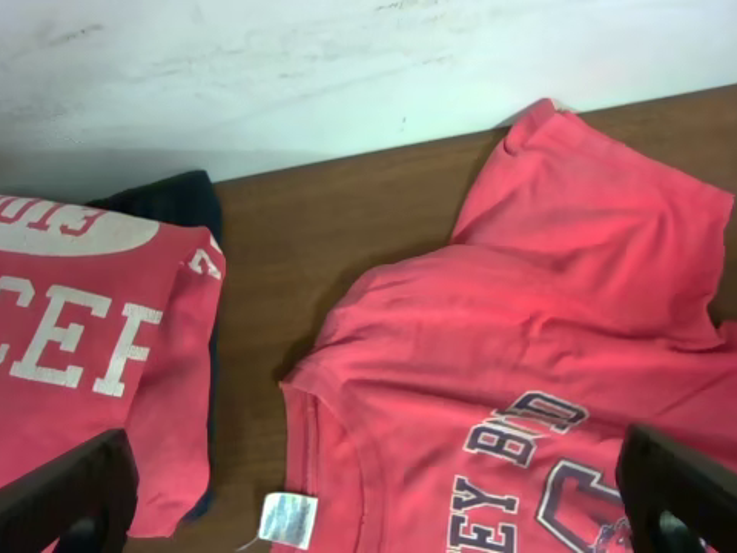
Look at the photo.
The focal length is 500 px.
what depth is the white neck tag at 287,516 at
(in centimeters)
~34 cm
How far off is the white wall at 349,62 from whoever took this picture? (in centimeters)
~34 cm
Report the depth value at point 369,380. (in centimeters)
~36 cm
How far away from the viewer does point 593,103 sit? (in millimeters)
~422 mm
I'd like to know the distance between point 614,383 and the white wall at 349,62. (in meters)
~0.29 m
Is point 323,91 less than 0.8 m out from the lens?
Yes
